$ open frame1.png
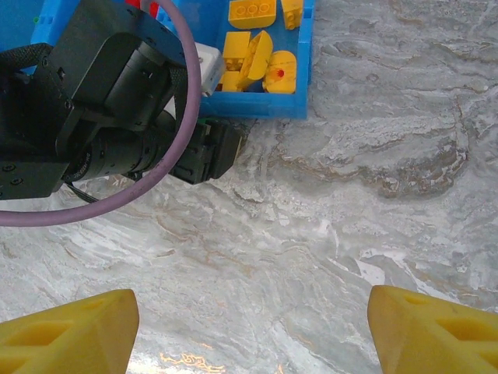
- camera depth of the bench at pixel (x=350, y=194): 13.6 in
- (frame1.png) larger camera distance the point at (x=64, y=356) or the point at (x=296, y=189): The point at (x=296, y=189)
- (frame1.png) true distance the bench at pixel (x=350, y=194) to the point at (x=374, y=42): 7.9 in
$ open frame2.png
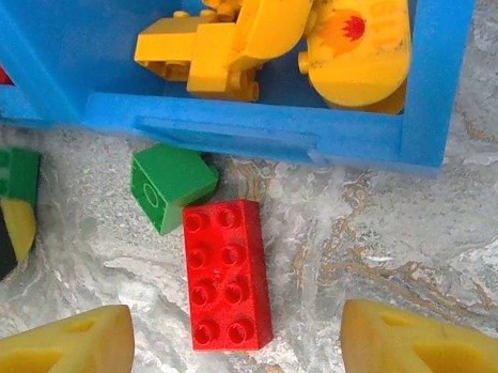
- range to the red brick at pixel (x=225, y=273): 7.3 in
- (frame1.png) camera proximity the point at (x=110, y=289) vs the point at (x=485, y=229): The point at (x=485, y=229)
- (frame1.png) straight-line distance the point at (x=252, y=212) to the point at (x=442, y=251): 8.1 in
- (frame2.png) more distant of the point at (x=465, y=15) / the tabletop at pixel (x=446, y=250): The tabletop at pixel (x=446, y=250)
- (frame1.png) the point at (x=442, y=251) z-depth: 12.3 in
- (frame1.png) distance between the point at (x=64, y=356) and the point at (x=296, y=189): 12.4 in
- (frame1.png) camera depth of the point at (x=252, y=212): 14.3 in
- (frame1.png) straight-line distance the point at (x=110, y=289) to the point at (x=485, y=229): 16.9 in
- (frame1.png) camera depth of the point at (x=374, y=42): 15.2 in
